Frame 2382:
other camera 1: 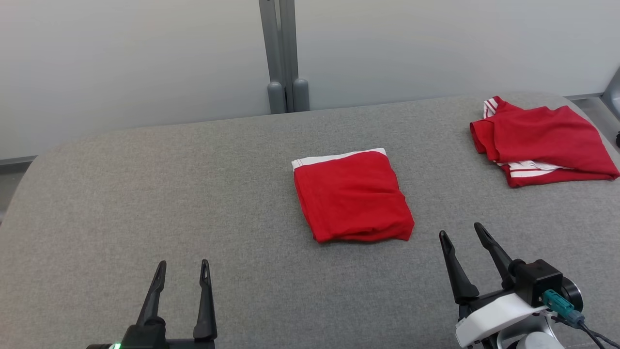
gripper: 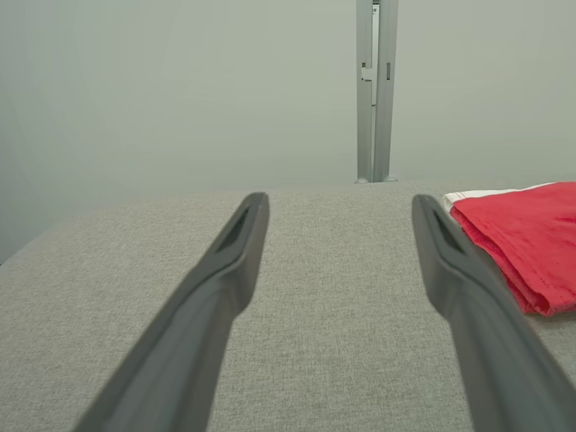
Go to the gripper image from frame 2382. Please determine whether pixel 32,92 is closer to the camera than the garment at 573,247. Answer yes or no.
No
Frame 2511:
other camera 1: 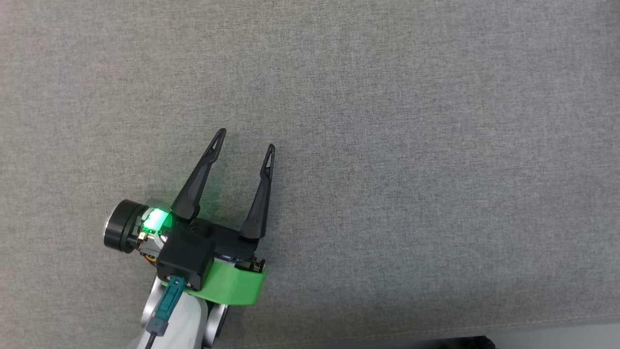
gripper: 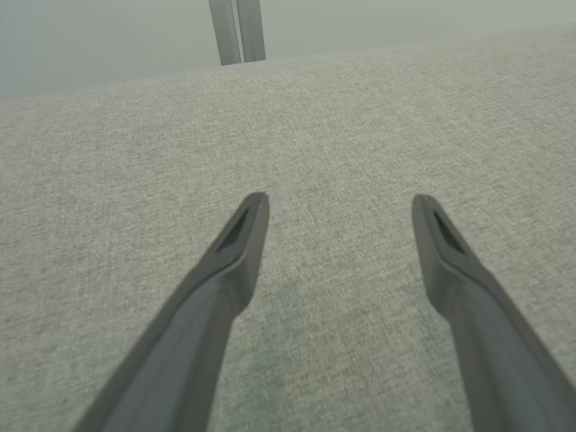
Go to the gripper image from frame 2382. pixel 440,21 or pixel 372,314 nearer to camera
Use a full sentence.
Between pixel 440,21 and pixel 372,314, the one that comes first in depth is pixel 372,314.
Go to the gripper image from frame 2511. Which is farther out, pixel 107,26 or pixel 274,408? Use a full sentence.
Of pixel 107,26 and pixel 274,408, the more distant from the viewpoint is pixel 107,26.
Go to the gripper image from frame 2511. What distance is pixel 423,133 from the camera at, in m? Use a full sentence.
The distance between the lens and pixel 423,133 is 0.190 m.
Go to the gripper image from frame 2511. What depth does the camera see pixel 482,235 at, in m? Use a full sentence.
Pixel 482,235 is at a depth of 0.137 m.
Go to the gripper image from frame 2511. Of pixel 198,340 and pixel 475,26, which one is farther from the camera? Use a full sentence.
Seen from the camera, of pixel 475,26 and pixel 198,340 the further one is pixel 475,26.
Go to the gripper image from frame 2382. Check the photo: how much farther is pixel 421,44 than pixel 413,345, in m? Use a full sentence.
Subtracting the depth of pixel 413,345 from that of pixel 421,44 gives 0.427 m.
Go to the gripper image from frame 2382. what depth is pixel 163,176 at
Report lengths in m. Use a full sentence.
The camera depth at pixel 163,176 is 0.857 m.
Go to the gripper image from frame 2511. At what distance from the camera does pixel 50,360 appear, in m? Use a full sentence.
Relative to the camera, pixel 50,360 sits at a depth of 0.119 m.
